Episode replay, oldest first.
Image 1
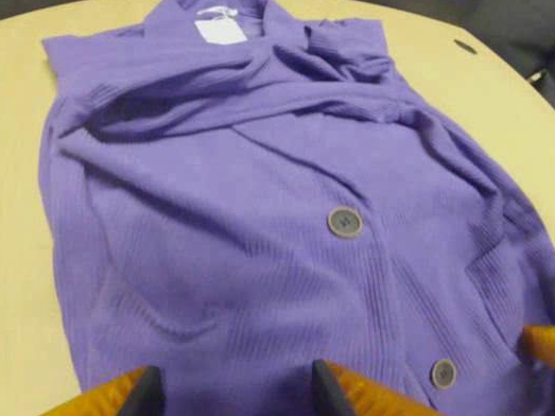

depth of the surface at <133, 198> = 0.186 metres.
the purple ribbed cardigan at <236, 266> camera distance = 0.173 metres.
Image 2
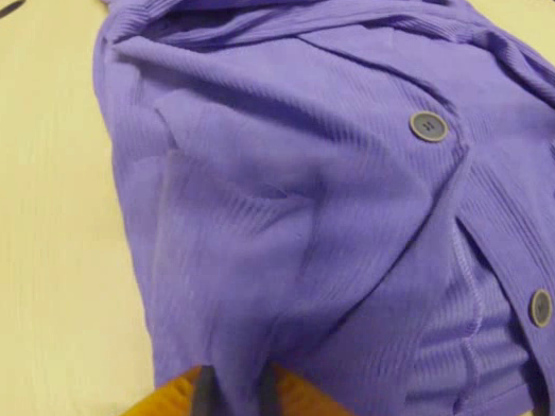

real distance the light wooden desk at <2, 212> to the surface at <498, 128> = 0.328 metres.
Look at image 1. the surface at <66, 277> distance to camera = 0.153 metres.
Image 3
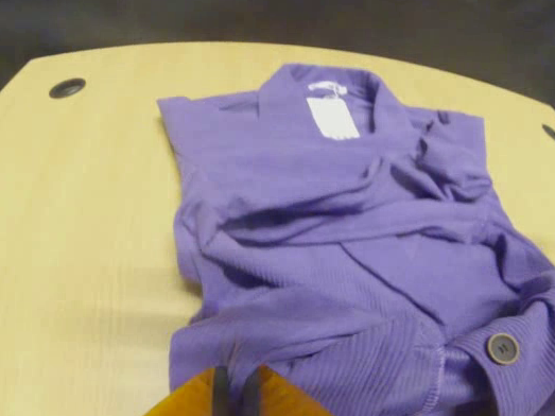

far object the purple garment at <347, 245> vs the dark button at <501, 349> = The purple garment.
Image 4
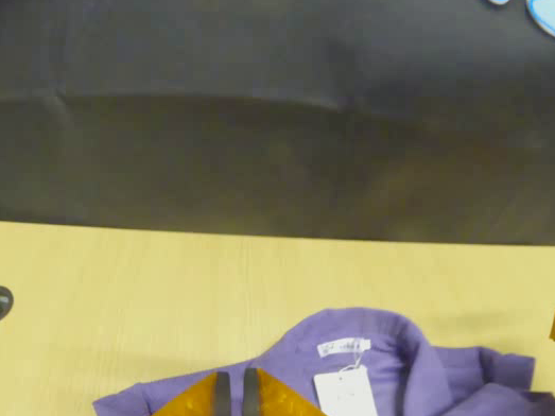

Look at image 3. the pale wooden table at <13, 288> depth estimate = 0.217 metres.
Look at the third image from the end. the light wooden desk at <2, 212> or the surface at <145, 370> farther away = The light wooden desk at <2, 212>.
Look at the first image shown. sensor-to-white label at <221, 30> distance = 0.353 metres.
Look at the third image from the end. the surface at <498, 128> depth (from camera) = 0.188 metres.
